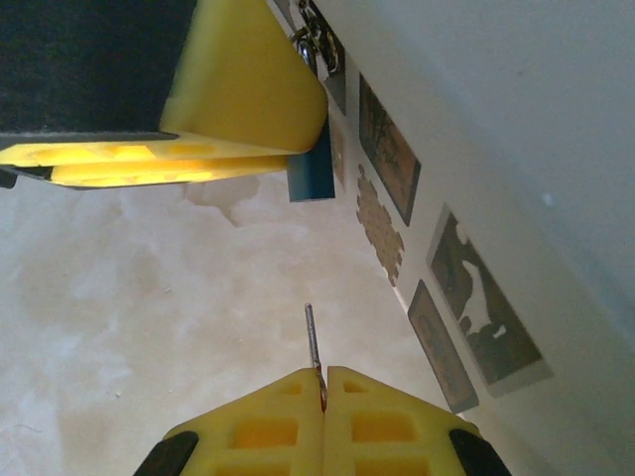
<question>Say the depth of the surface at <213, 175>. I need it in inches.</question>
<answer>Roughly 4.3 in</answer>
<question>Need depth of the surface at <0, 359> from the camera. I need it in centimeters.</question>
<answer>Roughly 17.2 cm</answer>
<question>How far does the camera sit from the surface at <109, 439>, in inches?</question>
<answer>Roughly 5.7 in</answer>
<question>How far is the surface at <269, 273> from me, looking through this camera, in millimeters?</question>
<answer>Roughly 160 mm</answer>
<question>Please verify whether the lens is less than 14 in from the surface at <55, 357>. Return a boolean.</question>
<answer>True</answer>
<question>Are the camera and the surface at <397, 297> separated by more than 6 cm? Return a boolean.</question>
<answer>True</answer>
